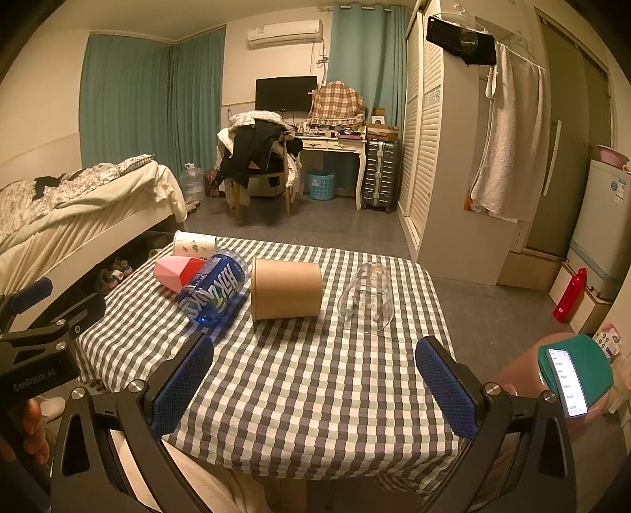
Does the brown cup measure less than 20cm from side to side? Reply YES or NO.
Answer:
YES.
Estimate the real-world distance between the monitor seen at (283,93) and the brown cup seen at (286,289).
Answer:
283.7cm.
What is the distance between the camera and the monitor?
Answer:
227.3cm.
I want to know how far the towel seen at (509,180) is from the camera.
Answer:
91.3cm.
